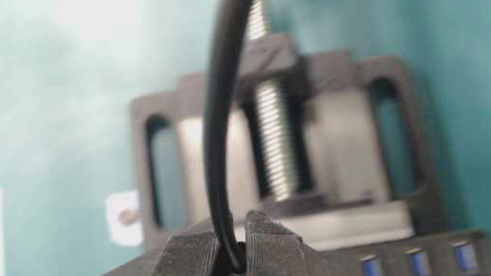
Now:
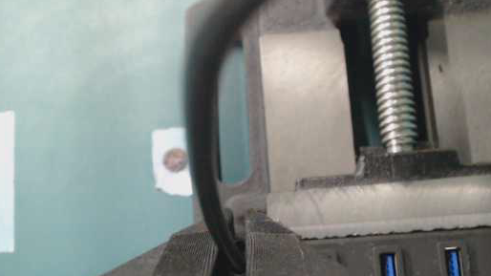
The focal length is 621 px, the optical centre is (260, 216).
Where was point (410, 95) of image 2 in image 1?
[294, 156]
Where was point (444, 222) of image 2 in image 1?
[318, 245]
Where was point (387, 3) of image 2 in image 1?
[273, 90]
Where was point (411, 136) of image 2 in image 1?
[297, 185]
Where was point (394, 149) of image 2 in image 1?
[284, 196]
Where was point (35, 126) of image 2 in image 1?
[16, 199]
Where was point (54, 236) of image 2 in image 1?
out of view
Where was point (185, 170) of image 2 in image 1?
[137, 223]
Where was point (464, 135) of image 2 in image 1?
[337, 181]
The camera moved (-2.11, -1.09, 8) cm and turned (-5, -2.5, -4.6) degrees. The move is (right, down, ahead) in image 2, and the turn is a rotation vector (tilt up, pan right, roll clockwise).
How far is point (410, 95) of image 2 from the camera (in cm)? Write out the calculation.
Same point in image 1: (294, 156)
Lens distortion: small
Without the rotation = (294, 156) rotated by (5, 2.5, 4.6) degrees = (329, 105)
Shift in x = 329 - 410 = -81 px
Pixels from centre = 329 - 260 = 69 px
Depth = (focal length * move right - pixels from centre * move ahead) / shift = (621 * (-2.11) - 69 * 8) / (-81) = (-1310.31 - 552) / (-81) = -1862.31 / (-81) = 23.0 cm
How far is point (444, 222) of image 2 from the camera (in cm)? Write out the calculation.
Same point in image 1: (318, 245)
Lens distortion: small
Without the rotation = (318, 245) rotated by (5, 2.5, 4.6) degrees = (345, 197)
Shift in x = 345 - 444 = -99 px
Pixels from centre = 345 - 260 = 85 px
Depth = (focal length * move right - pixels from centre * move ahead) / shift = (621 * (-2.11) - 85 * 8) / (-99) = (-1310.31 - 680) / (-99) = -1990.31 / (-99) = 20.1 cm
